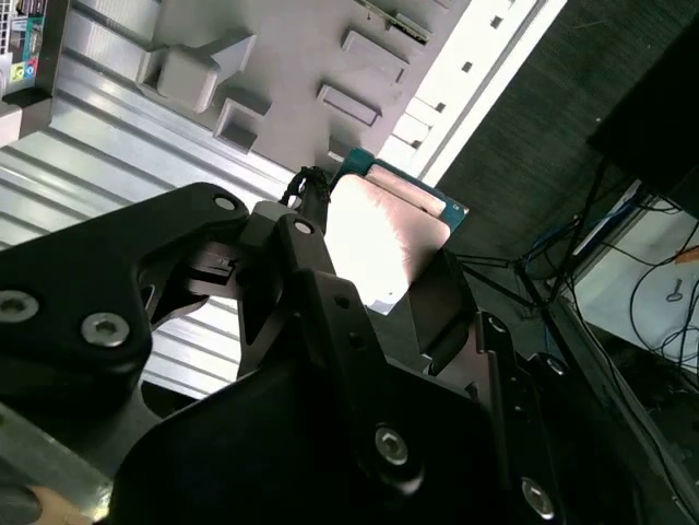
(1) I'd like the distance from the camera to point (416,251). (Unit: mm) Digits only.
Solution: 154
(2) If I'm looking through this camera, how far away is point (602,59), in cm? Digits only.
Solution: 111.4
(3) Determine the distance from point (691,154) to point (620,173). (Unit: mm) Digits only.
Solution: 330
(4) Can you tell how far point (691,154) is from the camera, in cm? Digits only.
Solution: 93.8
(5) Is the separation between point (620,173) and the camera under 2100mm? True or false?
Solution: True
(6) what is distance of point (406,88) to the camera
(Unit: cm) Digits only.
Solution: 37.3
